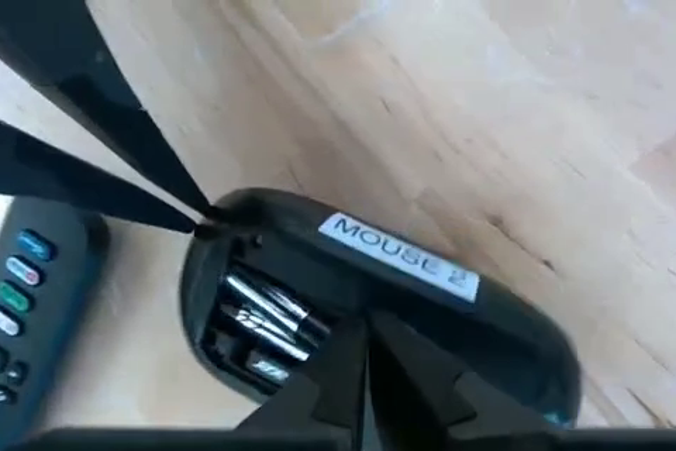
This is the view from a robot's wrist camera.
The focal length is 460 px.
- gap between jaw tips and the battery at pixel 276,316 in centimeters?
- 2.5 cm
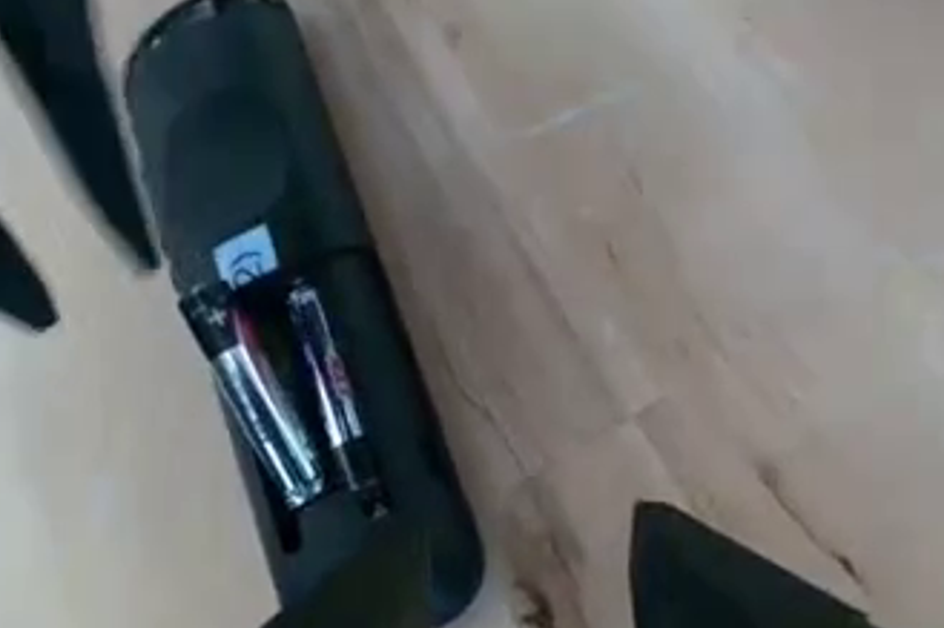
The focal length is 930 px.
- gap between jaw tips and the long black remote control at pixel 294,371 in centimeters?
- 7.4 cm
